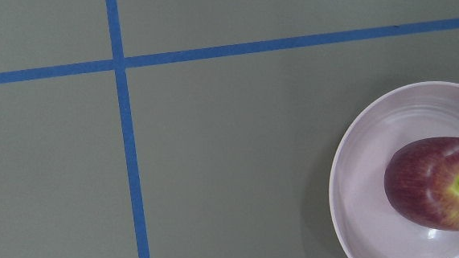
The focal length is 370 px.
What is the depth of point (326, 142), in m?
0.351
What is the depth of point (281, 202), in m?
0.347
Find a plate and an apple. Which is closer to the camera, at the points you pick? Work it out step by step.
Plate: pixel (362, 220), depth ≈ 34.2 cm
Apple: pixel (426, 183), depth ≈ 29.3 cm
Compare the depths: 29.3 < 34.2
Answer: apple
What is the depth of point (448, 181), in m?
0.287
